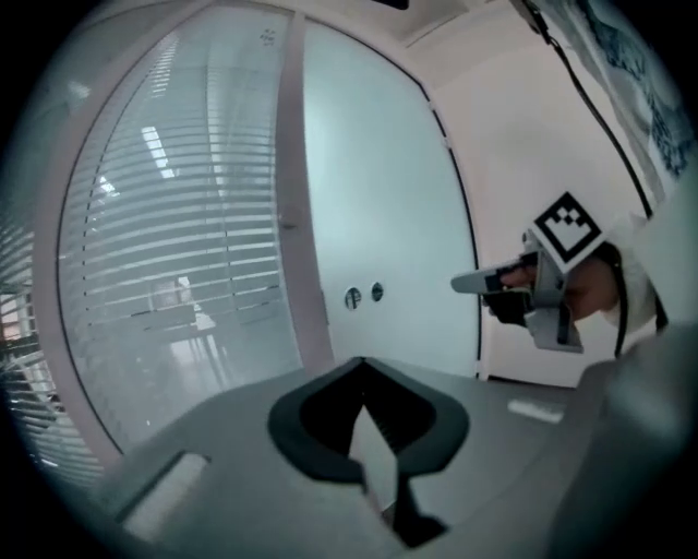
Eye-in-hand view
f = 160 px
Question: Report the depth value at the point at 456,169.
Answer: 28.0 inches

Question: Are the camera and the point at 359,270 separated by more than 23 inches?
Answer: no

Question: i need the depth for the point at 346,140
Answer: 12.8 inches

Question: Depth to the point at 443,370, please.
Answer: 19.9 inches

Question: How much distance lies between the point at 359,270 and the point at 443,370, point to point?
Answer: 20.2 inches

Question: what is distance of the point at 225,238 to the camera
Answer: 7.2 inches

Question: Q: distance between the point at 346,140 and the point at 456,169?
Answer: 29.2 inches

